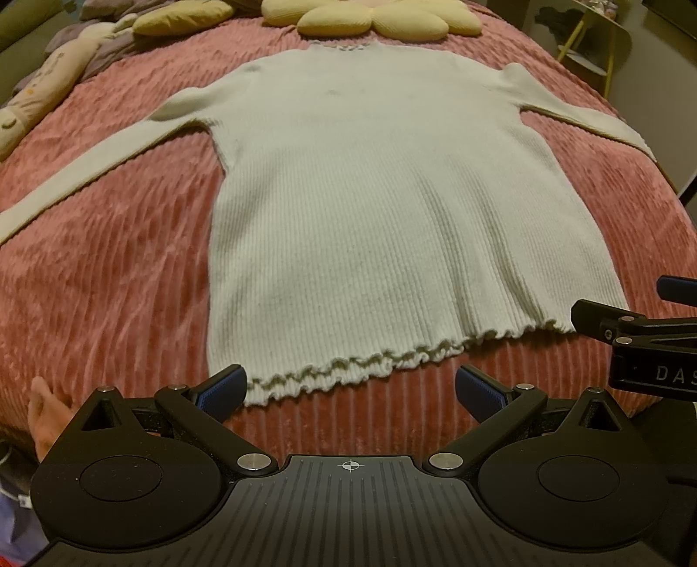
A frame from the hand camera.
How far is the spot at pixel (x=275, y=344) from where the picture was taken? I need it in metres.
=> 0.219 m
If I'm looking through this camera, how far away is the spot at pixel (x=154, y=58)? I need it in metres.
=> 0.533 m
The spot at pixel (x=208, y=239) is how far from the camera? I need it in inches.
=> 9.8 in
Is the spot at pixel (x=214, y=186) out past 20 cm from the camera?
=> Yes
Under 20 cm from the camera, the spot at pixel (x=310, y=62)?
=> No
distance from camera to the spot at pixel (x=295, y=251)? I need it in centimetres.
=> 23.9 cm
